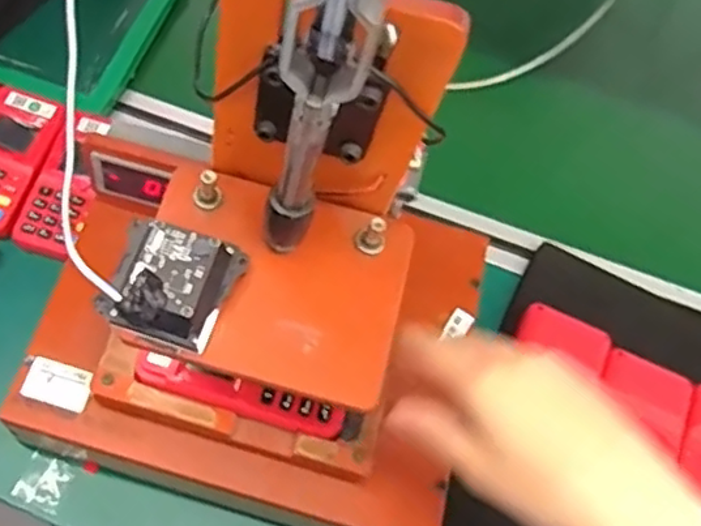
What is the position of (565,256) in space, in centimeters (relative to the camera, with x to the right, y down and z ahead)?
(16.5, -0.4, 61.8)

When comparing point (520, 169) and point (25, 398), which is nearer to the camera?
point (25, 398)

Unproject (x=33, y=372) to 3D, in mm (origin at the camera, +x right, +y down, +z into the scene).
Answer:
(-194, 67, 428)

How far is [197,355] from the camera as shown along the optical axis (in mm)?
356

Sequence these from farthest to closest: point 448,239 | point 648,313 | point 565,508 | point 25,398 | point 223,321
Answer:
point 648,313 > point 448,239 > point 25,398 > point 223,321 > point 565,508

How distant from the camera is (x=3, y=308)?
1.699 ft

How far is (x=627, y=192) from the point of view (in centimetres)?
112.9

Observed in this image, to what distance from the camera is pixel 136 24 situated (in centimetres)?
62.4

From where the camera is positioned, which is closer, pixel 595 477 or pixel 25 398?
pixel 595 477

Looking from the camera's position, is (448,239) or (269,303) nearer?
(269,303)

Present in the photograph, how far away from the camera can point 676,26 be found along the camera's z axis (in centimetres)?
99.4

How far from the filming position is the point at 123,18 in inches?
24.69

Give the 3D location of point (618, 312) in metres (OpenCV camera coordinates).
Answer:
(0.198, 0.039, 0.602)

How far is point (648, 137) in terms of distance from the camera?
1.087m

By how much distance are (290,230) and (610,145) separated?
83.9 centimetres

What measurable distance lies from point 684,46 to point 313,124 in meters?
0.851

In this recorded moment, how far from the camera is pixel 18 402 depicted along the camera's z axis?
16.61 inches

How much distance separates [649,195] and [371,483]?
81.8cm

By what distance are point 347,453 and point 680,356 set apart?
29.4 cm

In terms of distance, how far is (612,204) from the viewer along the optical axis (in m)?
1.143

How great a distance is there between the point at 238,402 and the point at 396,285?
4.41 inches

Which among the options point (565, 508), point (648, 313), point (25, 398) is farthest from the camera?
point (648, 313)
